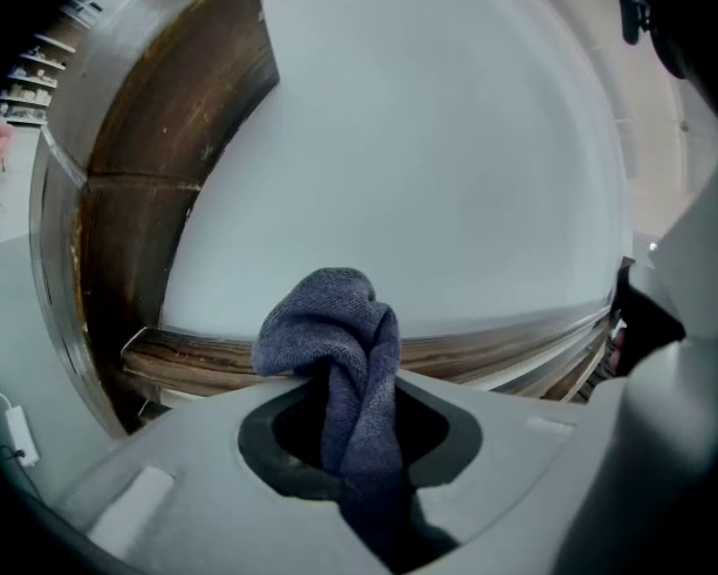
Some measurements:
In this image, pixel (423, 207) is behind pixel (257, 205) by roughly 3.6 centimeters.
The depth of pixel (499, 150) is 19.0 centimeters.
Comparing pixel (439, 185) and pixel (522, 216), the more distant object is pixel (522, 216).
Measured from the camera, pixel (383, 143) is 17.3 centimeters away.
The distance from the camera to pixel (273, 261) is 20.7 centimeters.
